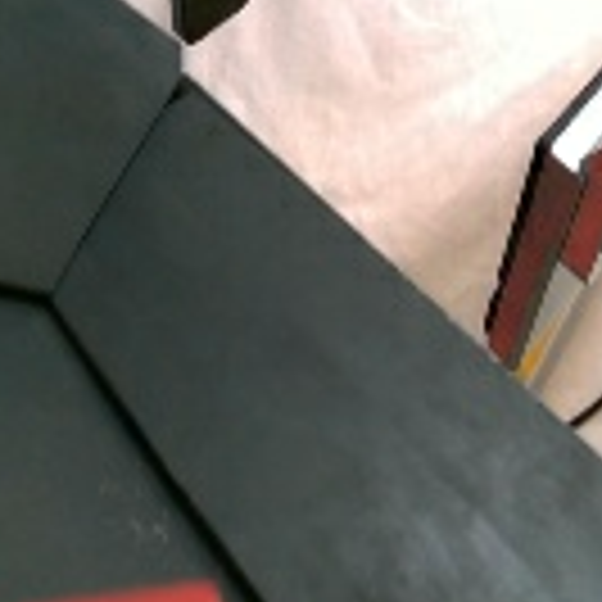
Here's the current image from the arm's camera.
**Question:** Now determine: the spot at 341,88 or the spot at 47,169, which is farther from the camera?
**Answer:** the spot at 341,88

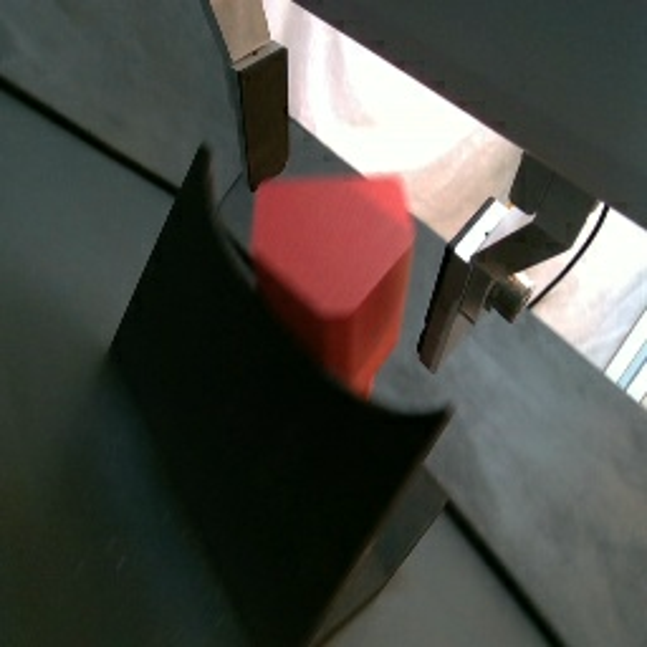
**Question:** Now determine: the spot at 524,504 or the spot at 198,446, which is farther from the camera?
**Answer:** the spot at 524,504

